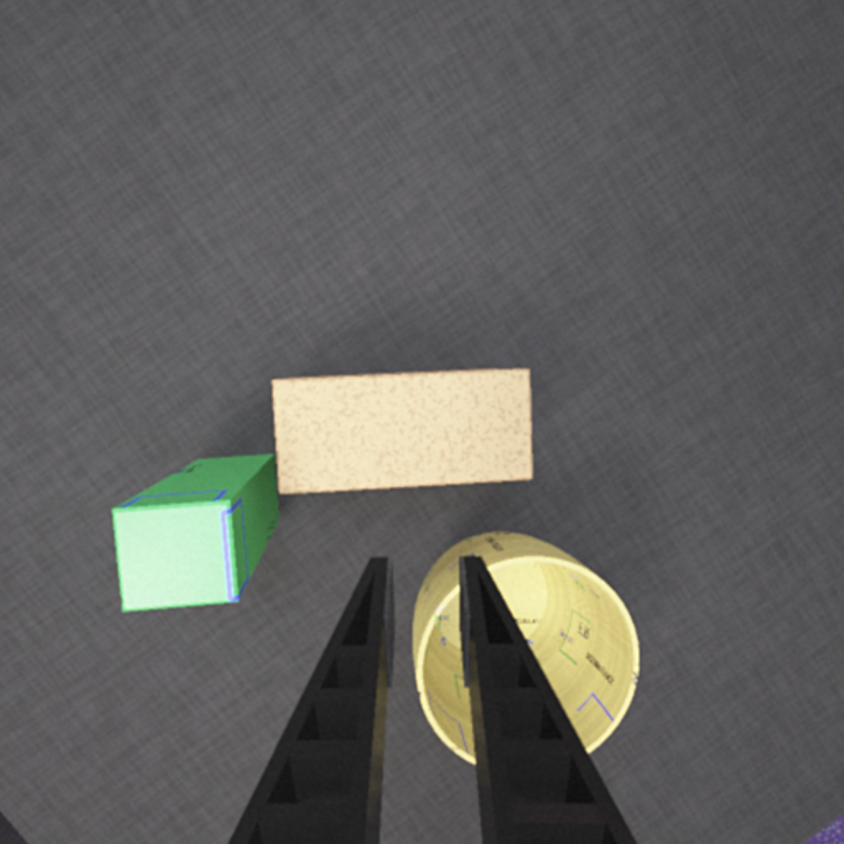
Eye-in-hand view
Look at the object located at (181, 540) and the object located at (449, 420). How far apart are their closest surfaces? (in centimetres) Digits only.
0.8
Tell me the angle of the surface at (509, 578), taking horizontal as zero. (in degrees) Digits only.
0
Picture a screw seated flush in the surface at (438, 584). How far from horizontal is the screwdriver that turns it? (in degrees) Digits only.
3
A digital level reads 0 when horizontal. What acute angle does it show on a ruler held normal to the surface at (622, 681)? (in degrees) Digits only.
2
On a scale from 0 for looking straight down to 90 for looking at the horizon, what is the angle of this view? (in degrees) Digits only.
8
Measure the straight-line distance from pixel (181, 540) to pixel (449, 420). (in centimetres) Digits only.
7.8
